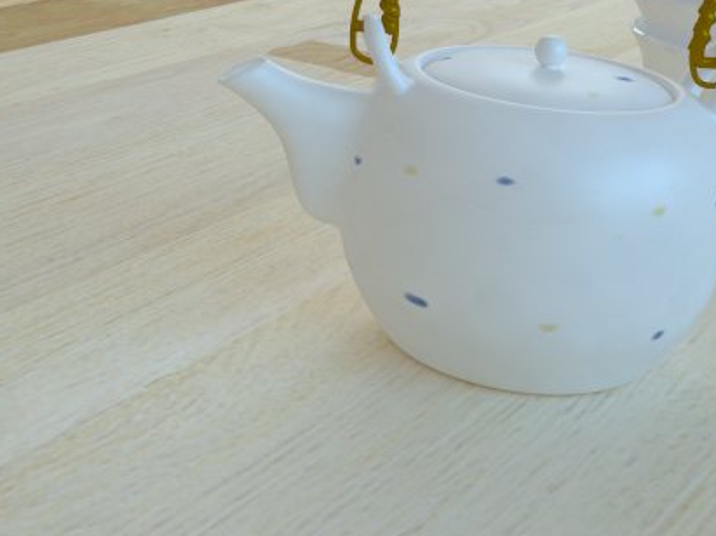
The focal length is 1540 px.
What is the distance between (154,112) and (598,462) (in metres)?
0.43

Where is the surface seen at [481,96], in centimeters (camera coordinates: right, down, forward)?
(4, -6, 54)

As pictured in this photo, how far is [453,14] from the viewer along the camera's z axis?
124 centimetres

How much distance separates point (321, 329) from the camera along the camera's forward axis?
61 cm

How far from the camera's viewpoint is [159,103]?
898mm

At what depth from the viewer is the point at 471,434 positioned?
0.54 metres

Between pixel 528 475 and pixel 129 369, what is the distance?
15 cm

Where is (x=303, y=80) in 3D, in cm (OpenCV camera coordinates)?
(-2, -7, 57)

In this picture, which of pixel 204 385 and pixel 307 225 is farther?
pixel 307 225

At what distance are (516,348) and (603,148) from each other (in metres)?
0.08

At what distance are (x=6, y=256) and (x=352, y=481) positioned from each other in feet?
0.72

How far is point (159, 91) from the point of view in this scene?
0.92m

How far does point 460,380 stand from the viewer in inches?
22.9

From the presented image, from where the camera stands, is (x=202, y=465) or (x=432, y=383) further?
(x=432, y=383)

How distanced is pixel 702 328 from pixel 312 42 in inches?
19.9

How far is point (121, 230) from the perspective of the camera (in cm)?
69

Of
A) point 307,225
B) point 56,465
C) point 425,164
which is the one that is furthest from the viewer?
point 307,225

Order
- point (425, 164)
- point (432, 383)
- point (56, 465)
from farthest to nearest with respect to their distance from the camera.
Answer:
point (432, 383) > point (425, 164) > point (56, 465)

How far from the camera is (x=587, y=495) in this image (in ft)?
1.67

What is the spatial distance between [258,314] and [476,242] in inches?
4.7

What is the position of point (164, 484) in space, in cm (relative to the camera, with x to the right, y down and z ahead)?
(-6, 7, 49)

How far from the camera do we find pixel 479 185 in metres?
0.53

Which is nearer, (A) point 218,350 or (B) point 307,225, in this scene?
(A) point 218,350
